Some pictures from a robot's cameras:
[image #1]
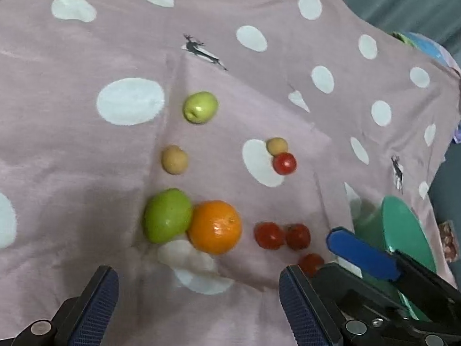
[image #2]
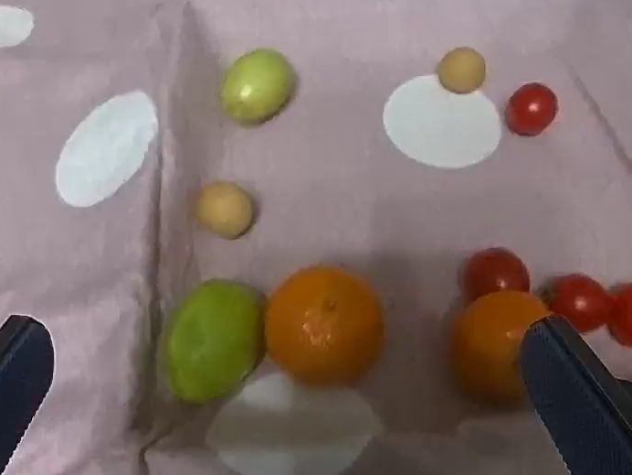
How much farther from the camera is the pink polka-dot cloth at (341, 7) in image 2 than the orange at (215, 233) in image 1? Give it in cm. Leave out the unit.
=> 11.4
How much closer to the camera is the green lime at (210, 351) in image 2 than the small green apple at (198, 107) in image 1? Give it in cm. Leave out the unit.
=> 11.3
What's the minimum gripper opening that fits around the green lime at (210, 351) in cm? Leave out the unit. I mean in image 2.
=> 4.0
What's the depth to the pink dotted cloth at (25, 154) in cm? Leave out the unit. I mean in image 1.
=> 20.1
